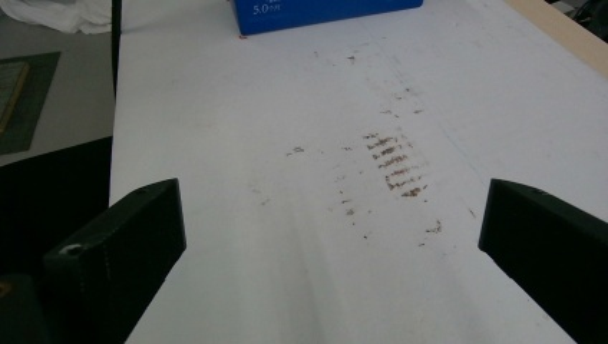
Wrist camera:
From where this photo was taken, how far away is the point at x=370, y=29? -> 15.0 inches.
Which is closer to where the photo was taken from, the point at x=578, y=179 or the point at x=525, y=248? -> The point at x=525, y=248.
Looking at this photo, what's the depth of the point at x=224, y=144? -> 11.2 inches.
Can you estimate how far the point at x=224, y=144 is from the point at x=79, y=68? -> 56.9 inches.
